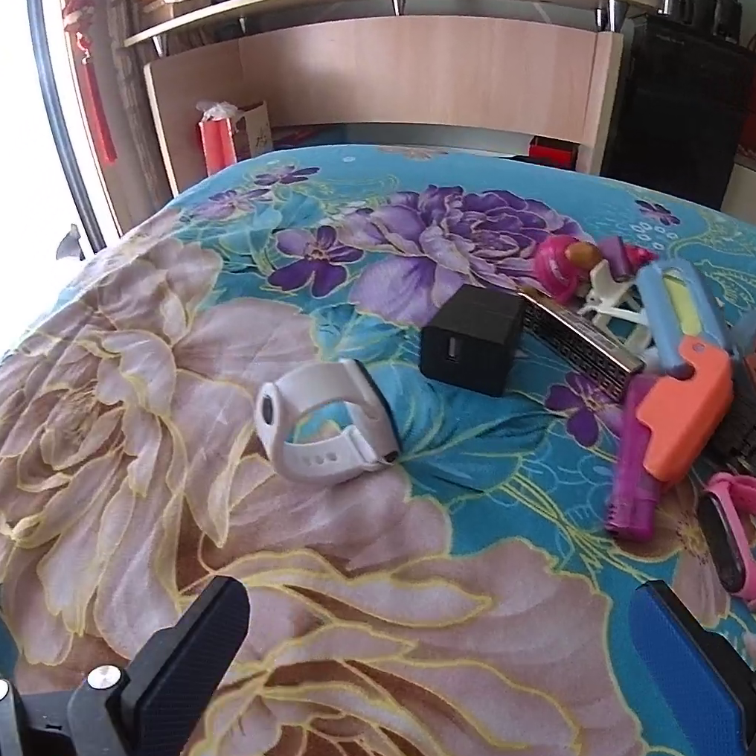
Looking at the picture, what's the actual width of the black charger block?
Approximately 4.1 cm.
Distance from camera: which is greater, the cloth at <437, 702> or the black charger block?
It would be the black charger block.
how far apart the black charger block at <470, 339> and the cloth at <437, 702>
The distance is about 14.8 cm.
